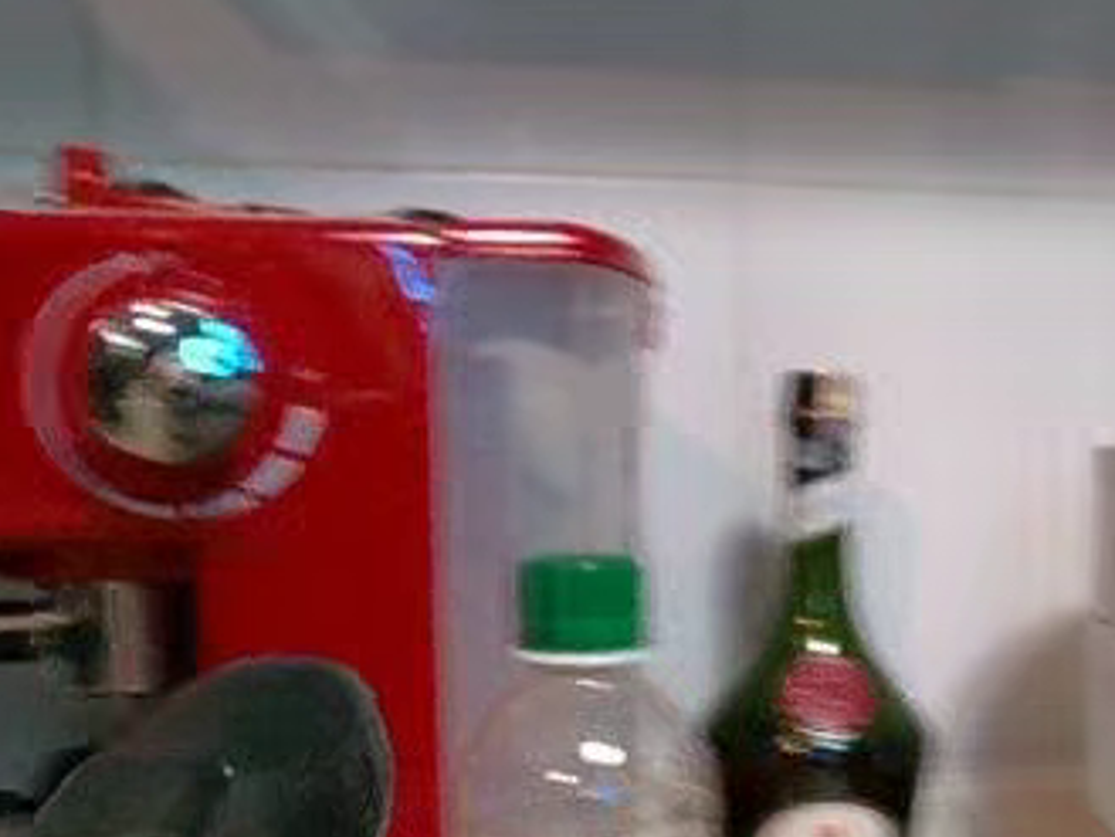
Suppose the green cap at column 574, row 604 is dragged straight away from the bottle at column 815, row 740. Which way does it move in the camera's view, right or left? left
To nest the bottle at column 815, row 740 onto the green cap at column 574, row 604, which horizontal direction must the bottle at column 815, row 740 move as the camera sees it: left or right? left
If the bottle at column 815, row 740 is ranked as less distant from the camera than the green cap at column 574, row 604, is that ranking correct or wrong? wrong
